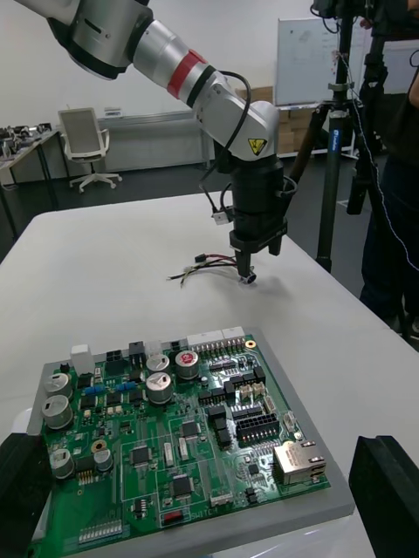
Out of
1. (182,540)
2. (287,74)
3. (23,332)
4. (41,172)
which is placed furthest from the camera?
(41,172)

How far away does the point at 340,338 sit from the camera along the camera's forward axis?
1.692ft

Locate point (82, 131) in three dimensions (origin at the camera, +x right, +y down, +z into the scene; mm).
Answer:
(-1404, -1714, 3919)

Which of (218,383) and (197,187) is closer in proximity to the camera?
(218,383)

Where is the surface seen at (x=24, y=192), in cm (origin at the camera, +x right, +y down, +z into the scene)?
(-229.8, -112.3, 435.4)

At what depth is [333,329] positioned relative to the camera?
1.765 feet

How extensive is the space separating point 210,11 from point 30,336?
4867 mm

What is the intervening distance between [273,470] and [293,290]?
0.473 meters

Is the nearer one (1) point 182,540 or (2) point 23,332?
(1) point 182,540

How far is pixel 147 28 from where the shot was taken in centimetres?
46.2

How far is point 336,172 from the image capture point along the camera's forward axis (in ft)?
3.266

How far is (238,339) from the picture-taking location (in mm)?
291

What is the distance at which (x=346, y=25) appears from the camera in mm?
904

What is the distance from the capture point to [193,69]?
479 millimetres

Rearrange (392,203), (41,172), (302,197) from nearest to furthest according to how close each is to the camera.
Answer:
(392,203)
(302,197)
(41,172)

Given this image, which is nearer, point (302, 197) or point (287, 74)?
point (302, 197)

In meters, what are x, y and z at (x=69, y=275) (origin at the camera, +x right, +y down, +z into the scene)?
(-0.298, -0.009, 0.756)

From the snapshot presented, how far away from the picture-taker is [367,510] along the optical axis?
3.60 inches

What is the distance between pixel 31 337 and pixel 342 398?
1.581ft

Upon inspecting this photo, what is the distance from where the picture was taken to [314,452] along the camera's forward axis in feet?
0.639

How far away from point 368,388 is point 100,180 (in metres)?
4.506

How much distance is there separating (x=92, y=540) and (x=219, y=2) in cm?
521.6

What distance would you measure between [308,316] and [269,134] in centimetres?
29.3
